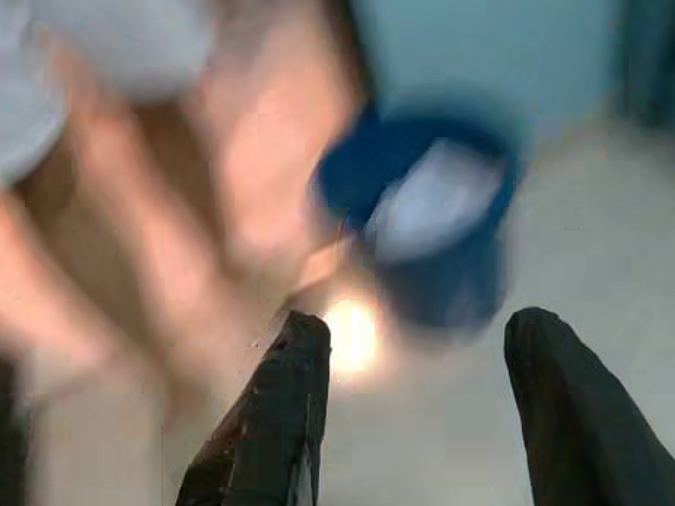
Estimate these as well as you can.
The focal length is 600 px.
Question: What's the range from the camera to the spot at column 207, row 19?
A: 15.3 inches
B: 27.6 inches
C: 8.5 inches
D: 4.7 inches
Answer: B

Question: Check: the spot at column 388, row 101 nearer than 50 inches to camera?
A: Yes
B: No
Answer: A

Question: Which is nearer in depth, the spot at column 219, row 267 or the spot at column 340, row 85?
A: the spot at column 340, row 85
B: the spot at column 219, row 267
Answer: A

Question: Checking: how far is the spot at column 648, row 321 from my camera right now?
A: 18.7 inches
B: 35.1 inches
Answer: B

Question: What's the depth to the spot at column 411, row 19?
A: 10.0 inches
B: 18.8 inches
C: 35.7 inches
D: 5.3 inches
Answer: C

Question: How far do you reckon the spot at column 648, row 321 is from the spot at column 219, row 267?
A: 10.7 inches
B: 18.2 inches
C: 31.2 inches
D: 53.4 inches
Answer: C

